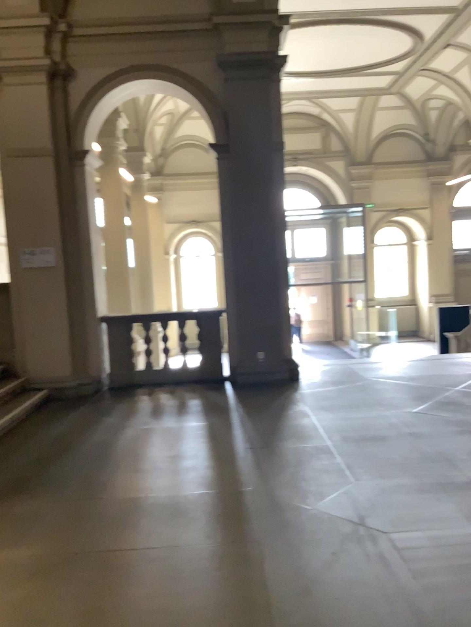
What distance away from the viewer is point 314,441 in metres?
4.57

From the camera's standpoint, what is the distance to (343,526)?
10.1 feet

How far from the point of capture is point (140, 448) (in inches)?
182

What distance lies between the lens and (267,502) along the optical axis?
3459mm

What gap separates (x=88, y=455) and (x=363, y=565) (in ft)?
8.64

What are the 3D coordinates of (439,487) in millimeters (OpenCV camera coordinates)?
(1371, 1213, 3527)

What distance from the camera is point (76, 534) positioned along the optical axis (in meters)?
3.17

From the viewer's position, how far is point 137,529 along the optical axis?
3.19 meters

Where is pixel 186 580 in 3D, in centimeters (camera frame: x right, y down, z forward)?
(-24, 138, 264)

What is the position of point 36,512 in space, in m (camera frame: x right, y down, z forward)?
(-1.31, 1.36, 3.49)

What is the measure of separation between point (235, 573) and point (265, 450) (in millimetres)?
1749

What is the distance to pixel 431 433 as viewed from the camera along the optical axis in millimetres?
4539

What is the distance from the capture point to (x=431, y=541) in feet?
9.45

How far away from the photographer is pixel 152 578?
105 inches
